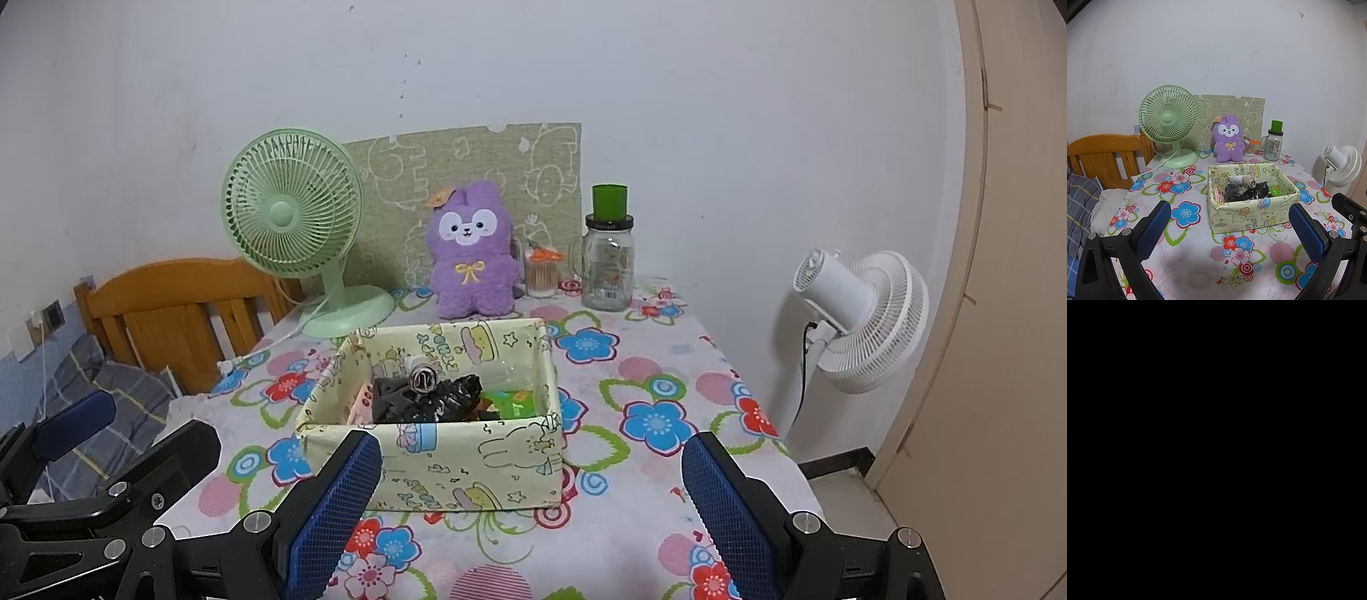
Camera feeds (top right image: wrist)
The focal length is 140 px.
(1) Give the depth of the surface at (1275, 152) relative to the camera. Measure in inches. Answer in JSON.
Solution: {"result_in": 24.1}
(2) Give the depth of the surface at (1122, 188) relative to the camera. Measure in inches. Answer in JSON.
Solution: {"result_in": 29.6}
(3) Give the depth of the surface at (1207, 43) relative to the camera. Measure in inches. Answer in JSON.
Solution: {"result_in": 21.5}
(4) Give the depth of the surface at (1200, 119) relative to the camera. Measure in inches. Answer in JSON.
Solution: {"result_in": 27.1}
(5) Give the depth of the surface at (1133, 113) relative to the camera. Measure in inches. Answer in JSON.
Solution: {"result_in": 25.3}
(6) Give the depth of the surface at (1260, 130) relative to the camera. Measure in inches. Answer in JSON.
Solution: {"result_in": 28.4}
